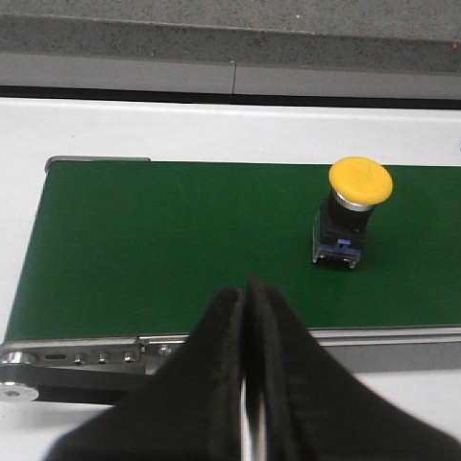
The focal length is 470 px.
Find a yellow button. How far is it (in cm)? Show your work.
Location: (357, 178)
Edge pixels: (329, 181), (392, 181)
Span in pixels = 392 - 329 = 63 px
Real span ≈ 3.8 cm
Distance from the camera = focal length · real span / span in pixels = 470 · 3.8 / 63 = 28.3 cm
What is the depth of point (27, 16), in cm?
44.9
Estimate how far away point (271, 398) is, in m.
0.07
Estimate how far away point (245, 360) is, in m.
0.10
